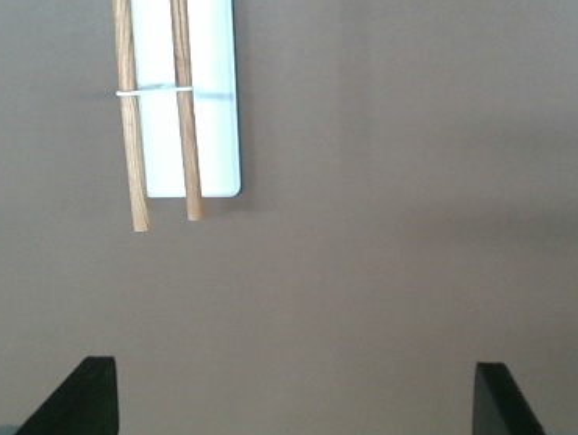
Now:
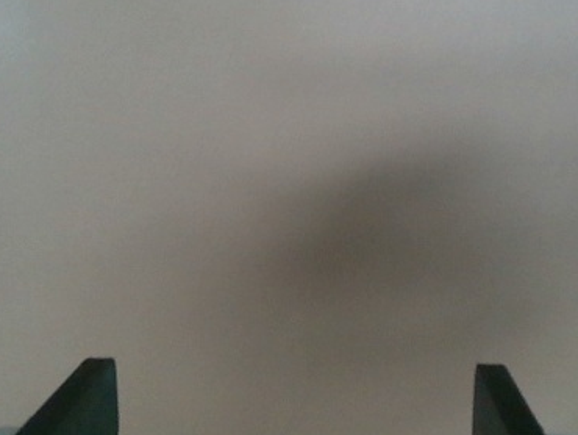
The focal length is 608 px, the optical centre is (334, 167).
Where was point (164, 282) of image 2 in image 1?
[500, 228]
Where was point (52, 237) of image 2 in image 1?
[419, 175]
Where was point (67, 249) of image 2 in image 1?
[429, 187]
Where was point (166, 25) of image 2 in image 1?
[538, 7]
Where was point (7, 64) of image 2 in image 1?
[410, 31]
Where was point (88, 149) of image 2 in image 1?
[459, 105]
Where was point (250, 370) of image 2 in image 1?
[560, 321]
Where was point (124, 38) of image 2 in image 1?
[502, 16]
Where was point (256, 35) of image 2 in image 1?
out of view
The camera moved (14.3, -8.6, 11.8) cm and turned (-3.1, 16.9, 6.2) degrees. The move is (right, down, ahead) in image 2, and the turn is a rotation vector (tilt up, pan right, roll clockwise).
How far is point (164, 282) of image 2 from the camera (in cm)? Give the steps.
Match in image 1: (500, 228)
Lens distortion: small
With the camera's turn undone = (500, 228) rotated by (3.1, -16.9, -6.2) degrees = (320, 185)
Disparity in x = 320 − 164 = 156 px
Pixels from centre = 320 − 334 = -14 px
Depth = (focal length × move right − pixels from centre × move ahead) / disparity = (608 × 14.3 − (-14) × 11.8) / 156 = (8694.4 − (-165.2)) / 156 = 8859.6 / 156 = 56.8 cm
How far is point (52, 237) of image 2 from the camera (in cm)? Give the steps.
Match in image 1: (419, 175)
Lens distortion: small
With the camera's turn undone = (419, 175) rotated by (3.1, -16.9, -6.2) degrees = (237, 142)
Disparity in x = 237 − 52 = 185 px
Pixels from centre = 237 − 334 = -97 px
Depth = (focal length × move right − pixels from centre × move ahead) / disparity = (608 × 14.3 − (-97) × 11.8) / 185 = (8694.4 − (-1144.6)) / 185 = 9839 / 185 = 53.2 cm
